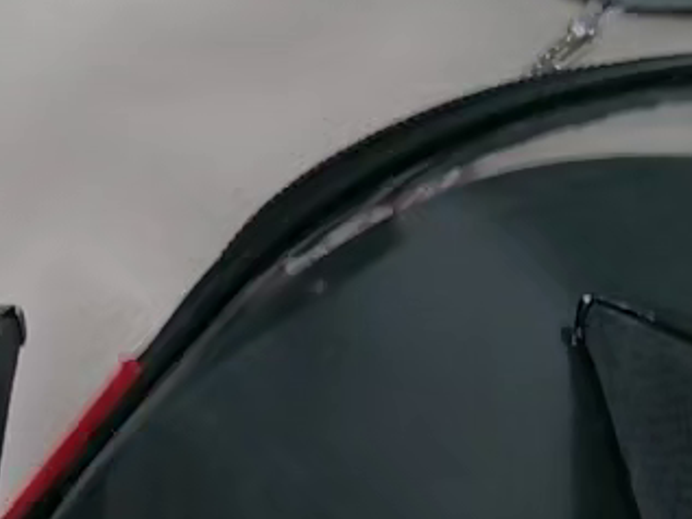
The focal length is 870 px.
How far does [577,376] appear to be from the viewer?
108 millimetres

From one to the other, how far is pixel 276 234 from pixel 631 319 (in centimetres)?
4.3

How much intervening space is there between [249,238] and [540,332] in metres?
0.038

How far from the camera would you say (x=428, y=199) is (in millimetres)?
118

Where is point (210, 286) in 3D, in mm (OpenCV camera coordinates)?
(-17, 3, 107)

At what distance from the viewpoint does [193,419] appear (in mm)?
98

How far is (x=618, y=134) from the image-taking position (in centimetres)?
13.1

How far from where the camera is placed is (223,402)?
0.328 ft

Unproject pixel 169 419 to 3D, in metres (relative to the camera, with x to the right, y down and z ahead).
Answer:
(-0.020, 0.019, 0.098)

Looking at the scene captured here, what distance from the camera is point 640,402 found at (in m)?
0.095

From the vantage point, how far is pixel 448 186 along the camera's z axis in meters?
0.119

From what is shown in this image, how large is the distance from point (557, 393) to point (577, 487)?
0.036 ft

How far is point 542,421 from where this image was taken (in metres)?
0.106

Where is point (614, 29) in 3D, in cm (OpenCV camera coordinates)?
(4.7, -4.1, 16.2)

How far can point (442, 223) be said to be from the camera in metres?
0.117
